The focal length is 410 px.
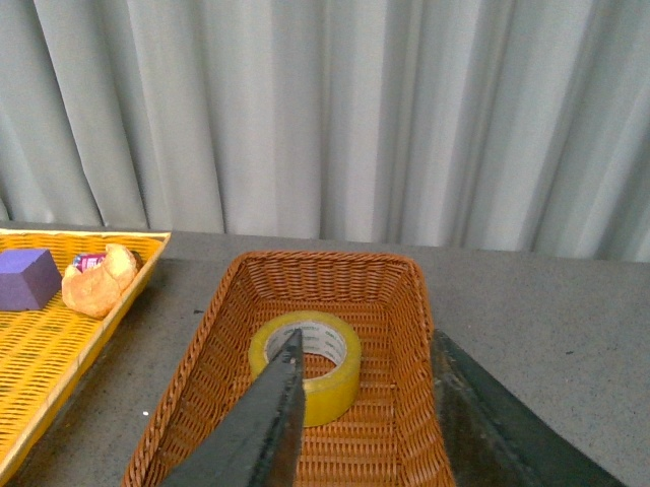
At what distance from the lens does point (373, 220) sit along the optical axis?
69.6 cm

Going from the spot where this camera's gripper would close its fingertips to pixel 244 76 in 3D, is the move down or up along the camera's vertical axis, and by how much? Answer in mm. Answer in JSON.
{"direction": "up", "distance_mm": 272}

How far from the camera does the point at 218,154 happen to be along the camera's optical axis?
0.671 meters

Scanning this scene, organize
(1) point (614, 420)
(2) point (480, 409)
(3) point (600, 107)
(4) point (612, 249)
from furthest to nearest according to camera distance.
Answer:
(4) point (612, 249), (3) point (600, 107), (1) point (614, 420), (2) point (480, 409)

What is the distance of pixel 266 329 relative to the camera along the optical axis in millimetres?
419

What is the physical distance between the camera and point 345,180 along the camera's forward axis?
672 mm

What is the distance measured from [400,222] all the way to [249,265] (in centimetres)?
31.2

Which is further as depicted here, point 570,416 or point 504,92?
point 504,92

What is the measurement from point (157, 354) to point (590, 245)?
0.677 m

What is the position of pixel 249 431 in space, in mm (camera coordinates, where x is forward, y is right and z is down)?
(68, -13, 31)

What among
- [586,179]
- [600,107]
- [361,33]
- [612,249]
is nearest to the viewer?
[361,33]

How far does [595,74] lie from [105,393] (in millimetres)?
749

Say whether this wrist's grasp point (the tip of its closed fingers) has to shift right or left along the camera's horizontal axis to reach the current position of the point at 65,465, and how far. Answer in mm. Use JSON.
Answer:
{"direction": "left", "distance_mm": 241}

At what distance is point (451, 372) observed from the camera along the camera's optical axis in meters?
0.084

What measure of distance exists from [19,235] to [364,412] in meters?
0.572

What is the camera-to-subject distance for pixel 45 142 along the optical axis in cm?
64.4

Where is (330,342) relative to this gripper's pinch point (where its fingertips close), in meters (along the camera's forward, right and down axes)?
(0.328, -0.002, 0.077)

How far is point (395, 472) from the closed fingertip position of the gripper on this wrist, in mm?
299

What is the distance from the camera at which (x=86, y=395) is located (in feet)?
1.387

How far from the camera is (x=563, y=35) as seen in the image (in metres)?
0.515

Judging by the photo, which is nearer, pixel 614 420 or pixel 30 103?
pixel 614 420

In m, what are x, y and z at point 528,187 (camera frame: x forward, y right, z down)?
(0.626, 0.316, -0.096)

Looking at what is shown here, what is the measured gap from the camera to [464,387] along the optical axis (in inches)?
3.05

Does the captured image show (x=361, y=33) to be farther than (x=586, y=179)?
No

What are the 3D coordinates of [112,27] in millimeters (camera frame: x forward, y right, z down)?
(575, -306, -317)

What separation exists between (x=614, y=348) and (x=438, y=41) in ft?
1.504

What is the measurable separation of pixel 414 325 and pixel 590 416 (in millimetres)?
193
